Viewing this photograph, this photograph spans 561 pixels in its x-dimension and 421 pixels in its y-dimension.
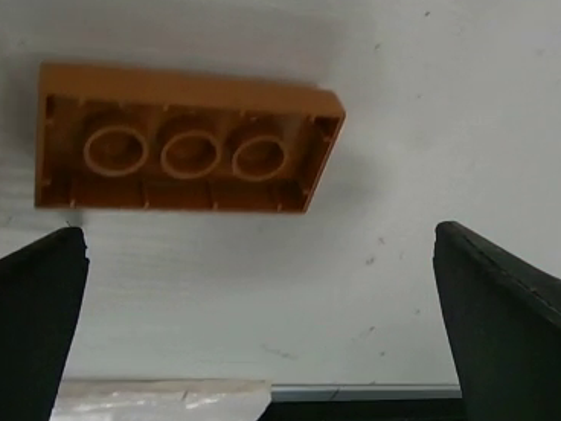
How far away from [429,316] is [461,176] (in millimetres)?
76

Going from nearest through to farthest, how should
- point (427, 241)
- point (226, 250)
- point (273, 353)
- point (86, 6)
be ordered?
point (86, 6)
point (226, 250)
point (427, 241)
point (273, 353)

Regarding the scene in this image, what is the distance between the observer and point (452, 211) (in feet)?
0.625

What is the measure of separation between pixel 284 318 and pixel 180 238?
0.059 meters

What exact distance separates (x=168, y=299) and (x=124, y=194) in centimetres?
5.7

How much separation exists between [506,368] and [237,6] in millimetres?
85

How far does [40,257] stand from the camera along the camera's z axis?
12.3 cm

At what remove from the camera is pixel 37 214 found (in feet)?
0.483

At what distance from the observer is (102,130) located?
12.2 cm

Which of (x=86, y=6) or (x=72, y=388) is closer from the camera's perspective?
(x=86, y=6)

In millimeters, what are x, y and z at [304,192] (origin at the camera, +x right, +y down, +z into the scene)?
(6, -5, 149)

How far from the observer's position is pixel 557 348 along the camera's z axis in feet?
0.276

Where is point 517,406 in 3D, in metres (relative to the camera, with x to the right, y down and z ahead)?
(0.038, 0.032, 0.100)

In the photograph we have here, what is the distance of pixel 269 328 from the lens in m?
0.213

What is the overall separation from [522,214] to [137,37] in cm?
14.2

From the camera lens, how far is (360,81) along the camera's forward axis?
0.143 metres

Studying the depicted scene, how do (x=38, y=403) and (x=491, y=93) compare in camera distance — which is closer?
(x=38, y=403)

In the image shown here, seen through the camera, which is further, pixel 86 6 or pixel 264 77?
pixel 264 77

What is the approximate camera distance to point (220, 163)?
142 millimetres

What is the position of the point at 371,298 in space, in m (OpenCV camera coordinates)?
(0.032, 0.030, 0.215)

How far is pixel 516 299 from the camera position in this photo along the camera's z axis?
0.321 ft

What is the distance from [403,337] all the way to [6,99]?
17.6cm

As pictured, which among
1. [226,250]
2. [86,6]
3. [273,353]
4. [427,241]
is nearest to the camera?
[86,6]
